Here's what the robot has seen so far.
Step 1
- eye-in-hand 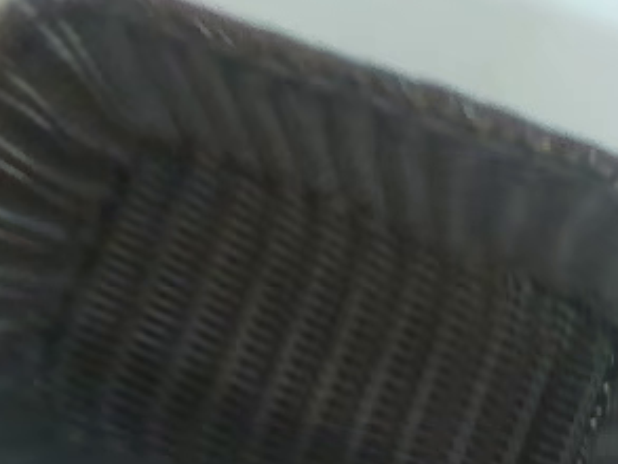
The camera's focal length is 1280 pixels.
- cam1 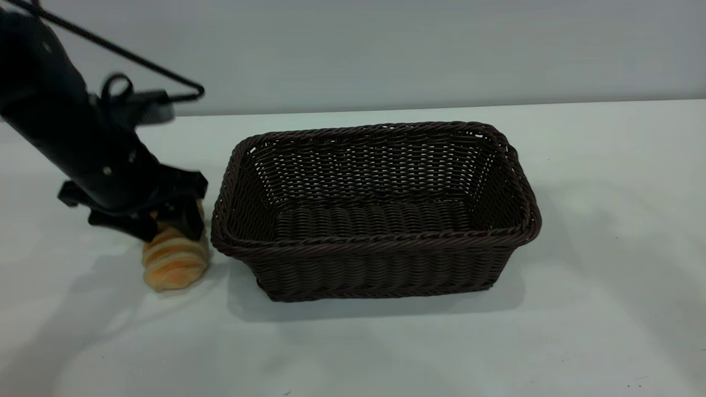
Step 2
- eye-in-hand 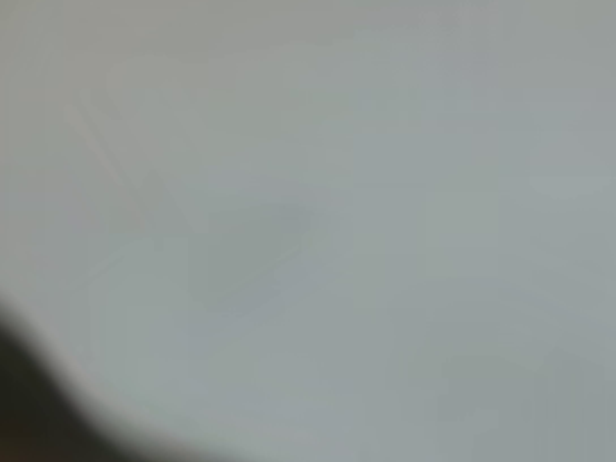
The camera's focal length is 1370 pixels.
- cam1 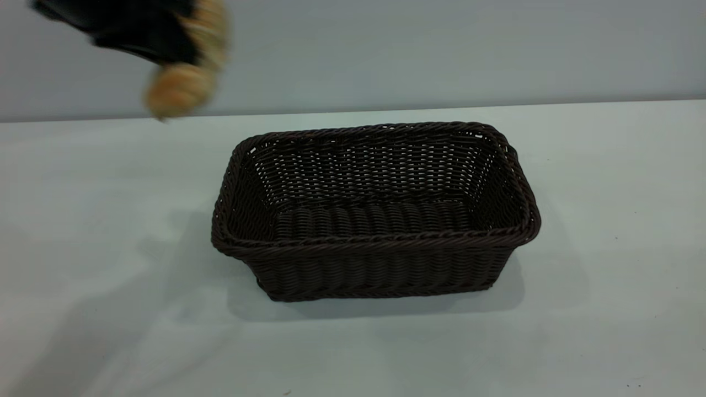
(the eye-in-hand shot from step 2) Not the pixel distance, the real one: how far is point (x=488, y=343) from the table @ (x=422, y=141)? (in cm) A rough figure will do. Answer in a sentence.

The distance from point (x=488, y=343) to the table @ (x=422, y=141) is 6 cm.

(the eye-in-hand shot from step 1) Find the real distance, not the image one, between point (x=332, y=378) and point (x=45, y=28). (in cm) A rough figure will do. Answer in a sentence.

The distance from point (x=332, y=378) to point (x=45, y=28) is 18 cm.

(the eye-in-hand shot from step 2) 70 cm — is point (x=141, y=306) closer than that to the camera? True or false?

True.

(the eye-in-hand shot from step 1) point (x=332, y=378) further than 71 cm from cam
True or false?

False.

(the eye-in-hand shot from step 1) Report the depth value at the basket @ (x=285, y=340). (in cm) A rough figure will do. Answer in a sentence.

Relative to the camera, the basket @ (x=285, y=340) sits at a depth of 53 cm.

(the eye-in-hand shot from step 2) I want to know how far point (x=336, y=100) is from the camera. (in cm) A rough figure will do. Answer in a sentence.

The distance from the camera to point (x=336, y=100) is 42 cm.

